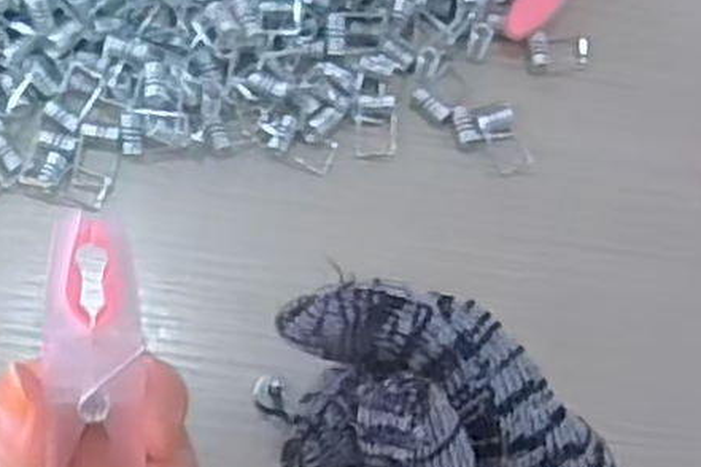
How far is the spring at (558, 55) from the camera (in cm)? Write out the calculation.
Opposite edges: (525, 52), (591, 52)
True span ≈ 2.4 cm
Span in pixels = 591 - 525 = 66 px
Focal length ≈ 960 px
Distance from the camera = focal length · true span / span in pixels = 960 · 2.4 / 66 = 34.9 cm
